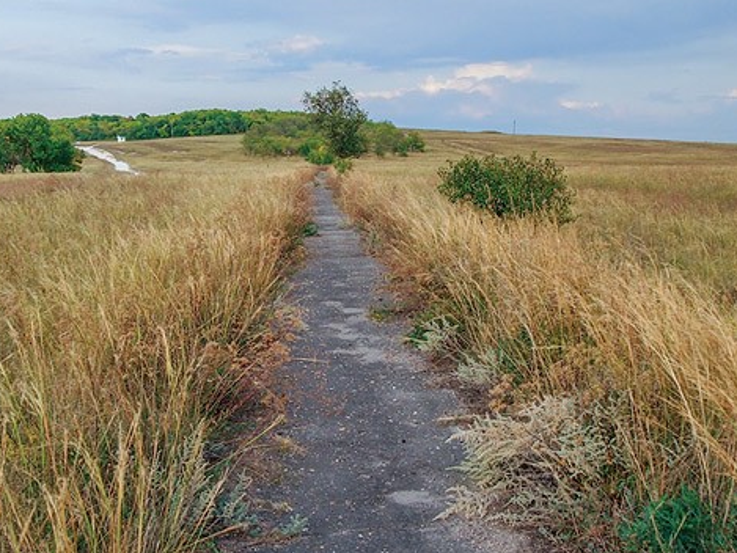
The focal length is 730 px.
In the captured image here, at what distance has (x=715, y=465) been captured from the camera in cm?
289

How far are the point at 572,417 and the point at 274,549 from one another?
1612 mm

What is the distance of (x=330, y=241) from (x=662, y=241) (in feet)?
21.6

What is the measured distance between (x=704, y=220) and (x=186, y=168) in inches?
1544

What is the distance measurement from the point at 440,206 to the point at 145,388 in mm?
7311

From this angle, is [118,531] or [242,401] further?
[242,401]

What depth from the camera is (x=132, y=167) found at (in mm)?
61624

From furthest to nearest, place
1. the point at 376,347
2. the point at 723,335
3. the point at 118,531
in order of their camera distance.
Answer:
the point at 376,347 > the point at 723,335 > the point at 118,531

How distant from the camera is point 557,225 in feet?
31.9

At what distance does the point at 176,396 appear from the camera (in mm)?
3920

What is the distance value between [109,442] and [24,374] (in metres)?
0.81

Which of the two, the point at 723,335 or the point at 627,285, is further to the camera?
the point at 627,285

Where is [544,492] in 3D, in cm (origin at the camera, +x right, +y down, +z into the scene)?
(82, 101, 332)

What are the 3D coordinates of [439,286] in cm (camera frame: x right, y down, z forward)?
(75, 11, 767)

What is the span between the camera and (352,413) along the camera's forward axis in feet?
16.1

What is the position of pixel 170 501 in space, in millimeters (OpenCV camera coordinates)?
(-804, 919, 2949)

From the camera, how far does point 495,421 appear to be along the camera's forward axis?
4194 mm

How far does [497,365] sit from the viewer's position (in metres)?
4.94

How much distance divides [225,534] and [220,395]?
4.84ft

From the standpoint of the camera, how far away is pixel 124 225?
11039 millimetres

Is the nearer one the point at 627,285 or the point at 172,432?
the point at 172,432

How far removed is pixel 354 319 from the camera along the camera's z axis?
7706mm

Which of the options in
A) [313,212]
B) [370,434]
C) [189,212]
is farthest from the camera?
[313,212]
